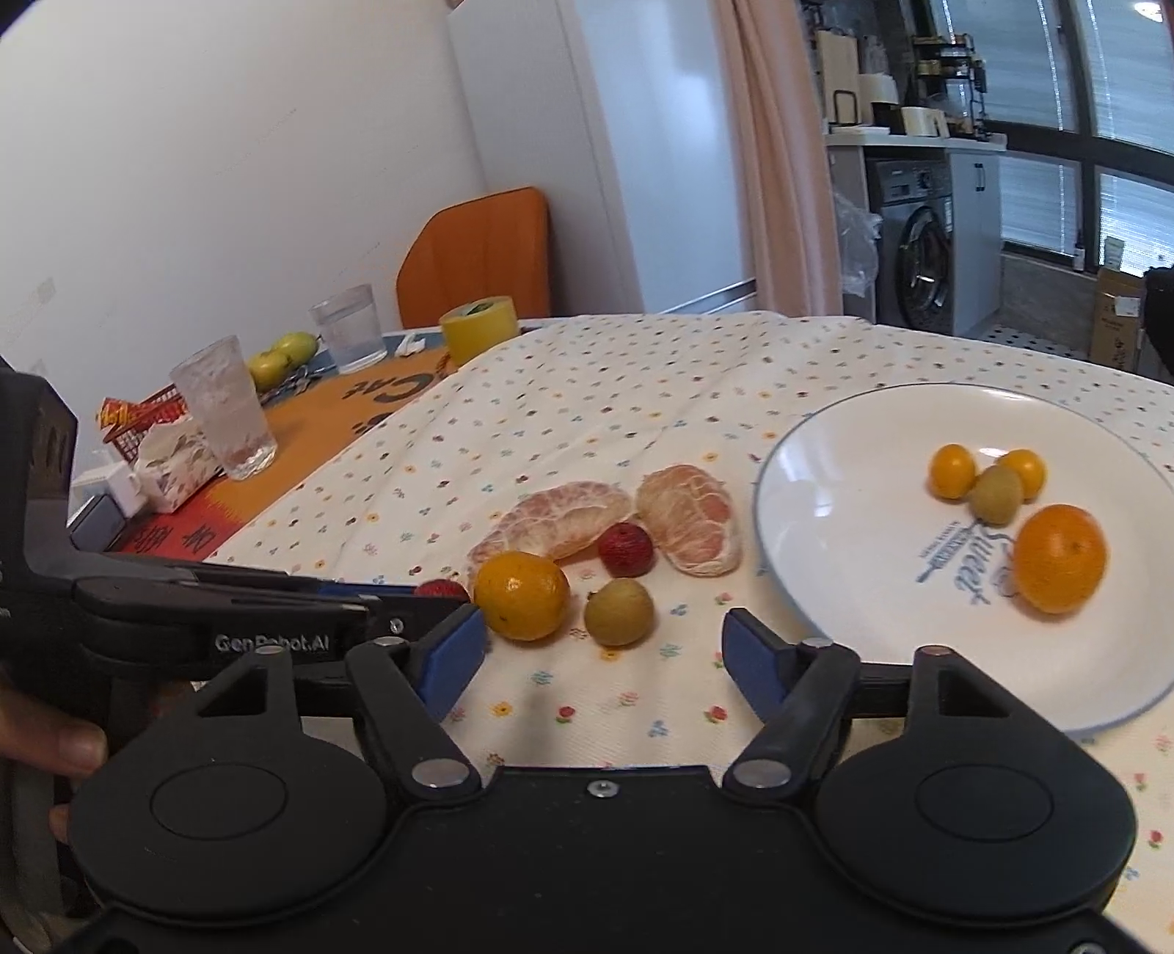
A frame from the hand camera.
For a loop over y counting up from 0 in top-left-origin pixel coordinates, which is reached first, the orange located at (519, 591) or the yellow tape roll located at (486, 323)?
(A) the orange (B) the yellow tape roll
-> (B)
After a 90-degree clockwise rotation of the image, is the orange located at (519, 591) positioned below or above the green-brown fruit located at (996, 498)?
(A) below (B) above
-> (B)
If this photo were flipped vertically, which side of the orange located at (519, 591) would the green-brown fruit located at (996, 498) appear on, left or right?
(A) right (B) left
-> (A)
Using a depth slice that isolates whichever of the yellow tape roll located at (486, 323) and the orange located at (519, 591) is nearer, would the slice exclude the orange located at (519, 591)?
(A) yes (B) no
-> (B)
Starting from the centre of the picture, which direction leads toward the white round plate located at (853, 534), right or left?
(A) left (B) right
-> (B)
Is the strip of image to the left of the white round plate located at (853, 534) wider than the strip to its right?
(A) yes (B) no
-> (A)
